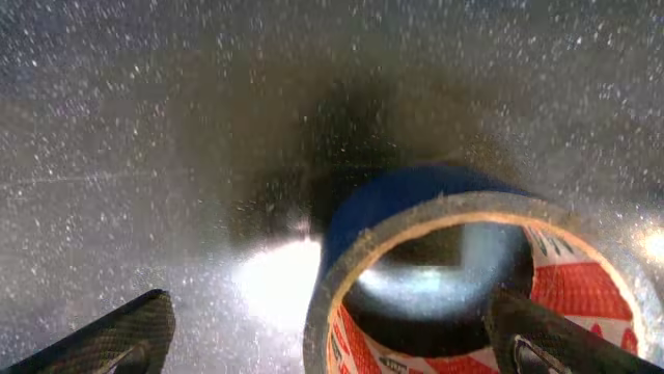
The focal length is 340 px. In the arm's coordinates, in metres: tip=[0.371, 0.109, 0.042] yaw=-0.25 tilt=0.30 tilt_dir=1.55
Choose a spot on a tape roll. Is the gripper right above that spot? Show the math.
Tape roll: pixel (441, 198)
Spot straight below the gripper: (331, 294)
Error right in the image ~ 0.025 m
Error up in the image ~ 0.033 m
Image right, in the arm's axes = (cos(yaw), sin(yaw)) = (cos(-0.25), sin(-0.25)) = (0.969, -0.247)
Image up, in the arm's axes = (-sin(yaw), cos(yaw)) = (0.247, 0.969)
Move = error right * image right + error up * image up = 0.025 * (0.969, -0.247) + 0.033 * (0.247, 0.969) = (0.032, 0.026) m
Target = tip + move = (0.371, 0.109) + (0.032, 0.026) = (0.403, 0.135) m
Distance to move = sqrt(0.032**2 + 0.026**2) = 0.041 m
Lined up (within 0.02 m)? 0.041 >= 0.02, so no
